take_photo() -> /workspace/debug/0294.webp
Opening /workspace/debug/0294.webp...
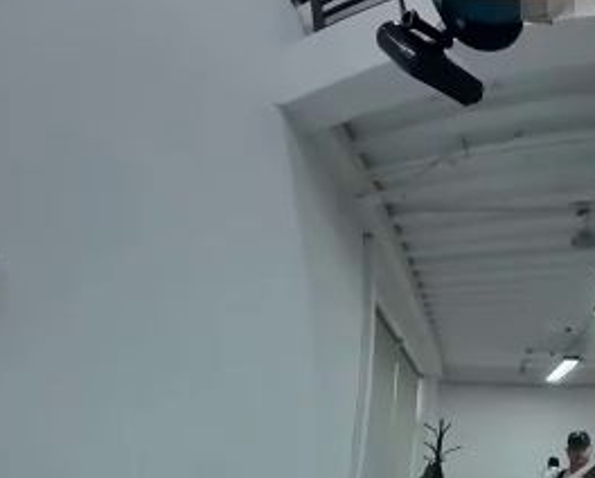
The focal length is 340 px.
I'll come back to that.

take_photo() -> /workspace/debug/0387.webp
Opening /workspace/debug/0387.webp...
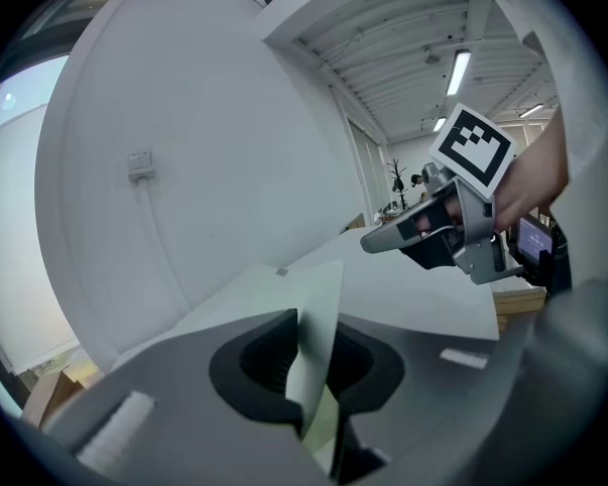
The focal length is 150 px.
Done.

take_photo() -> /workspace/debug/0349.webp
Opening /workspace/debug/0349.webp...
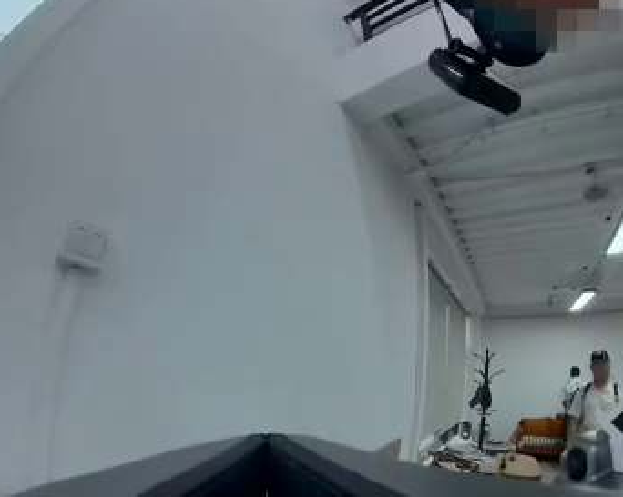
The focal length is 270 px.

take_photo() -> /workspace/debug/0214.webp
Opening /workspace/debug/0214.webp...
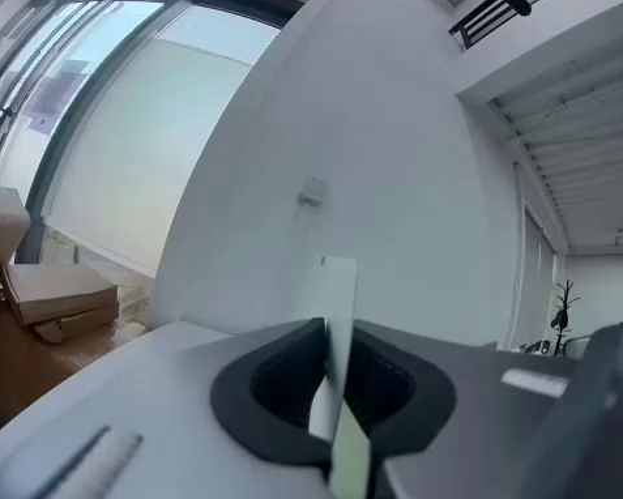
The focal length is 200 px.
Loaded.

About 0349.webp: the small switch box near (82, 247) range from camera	0.40 m
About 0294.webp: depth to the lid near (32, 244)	0.49 m
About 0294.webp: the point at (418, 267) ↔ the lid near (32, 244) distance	3.32 m
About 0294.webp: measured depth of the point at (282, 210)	1.42 m
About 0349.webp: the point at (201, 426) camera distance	0.50 m
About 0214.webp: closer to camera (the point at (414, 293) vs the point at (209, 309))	the point at (209, 309)
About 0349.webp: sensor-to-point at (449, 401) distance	3.17 m
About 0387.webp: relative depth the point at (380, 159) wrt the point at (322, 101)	2.55 m
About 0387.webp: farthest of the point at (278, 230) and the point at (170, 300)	the point at (278, 230)
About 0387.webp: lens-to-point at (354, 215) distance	1.46 m
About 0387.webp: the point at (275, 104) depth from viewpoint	0.73 m
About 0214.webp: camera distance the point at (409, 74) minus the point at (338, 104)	0.15 m
